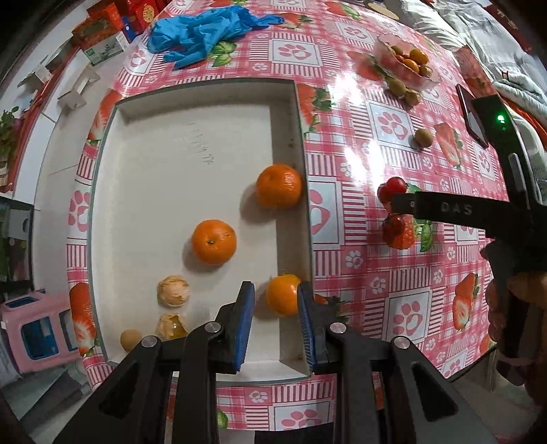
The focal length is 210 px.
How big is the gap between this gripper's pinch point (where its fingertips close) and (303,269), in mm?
51

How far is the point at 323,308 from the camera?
97 millimetres

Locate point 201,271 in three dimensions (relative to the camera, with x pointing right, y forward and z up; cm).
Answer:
(-6.8, 18.2, -3.5)

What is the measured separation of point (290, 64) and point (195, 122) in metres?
0.15

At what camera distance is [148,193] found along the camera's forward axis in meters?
0.18

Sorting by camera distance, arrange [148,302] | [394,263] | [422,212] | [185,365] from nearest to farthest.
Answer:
1. [185,365]
2. [422,212]
3. [148,302]
4. [394,263]

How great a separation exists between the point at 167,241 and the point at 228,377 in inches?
5.47

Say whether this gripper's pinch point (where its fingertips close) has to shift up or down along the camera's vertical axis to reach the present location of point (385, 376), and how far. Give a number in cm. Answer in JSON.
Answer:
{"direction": "down", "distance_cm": 2.1}

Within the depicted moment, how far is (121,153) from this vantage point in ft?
0.60

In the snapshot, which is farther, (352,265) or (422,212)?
(352,265)

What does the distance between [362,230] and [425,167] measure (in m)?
0.14

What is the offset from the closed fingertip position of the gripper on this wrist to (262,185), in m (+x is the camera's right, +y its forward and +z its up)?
(-0.011, 0.037, 0.073)

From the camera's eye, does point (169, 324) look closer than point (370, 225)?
Yes

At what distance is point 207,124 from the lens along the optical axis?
0.20 m

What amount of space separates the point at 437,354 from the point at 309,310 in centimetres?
26.8

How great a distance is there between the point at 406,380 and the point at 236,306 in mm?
77

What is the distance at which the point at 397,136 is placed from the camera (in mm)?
218

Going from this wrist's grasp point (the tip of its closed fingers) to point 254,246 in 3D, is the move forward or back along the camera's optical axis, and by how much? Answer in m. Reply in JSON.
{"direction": "forward", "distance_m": 0.058}

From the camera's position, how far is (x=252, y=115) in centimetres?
20.1

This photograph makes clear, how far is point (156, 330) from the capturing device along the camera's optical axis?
172 millimetres

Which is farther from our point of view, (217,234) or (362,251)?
(362,251)

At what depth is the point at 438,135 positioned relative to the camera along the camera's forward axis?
8.96 inches

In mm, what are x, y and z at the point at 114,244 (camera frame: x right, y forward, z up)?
(-171, 176, -12)

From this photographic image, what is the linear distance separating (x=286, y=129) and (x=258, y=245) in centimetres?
12.3

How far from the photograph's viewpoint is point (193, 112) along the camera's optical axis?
0.20 metres

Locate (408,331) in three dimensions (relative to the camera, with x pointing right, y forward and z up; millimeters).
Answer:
(159, 196, -117)

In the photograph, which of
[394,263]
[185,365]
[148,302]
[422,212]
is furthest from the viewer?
[394,263]
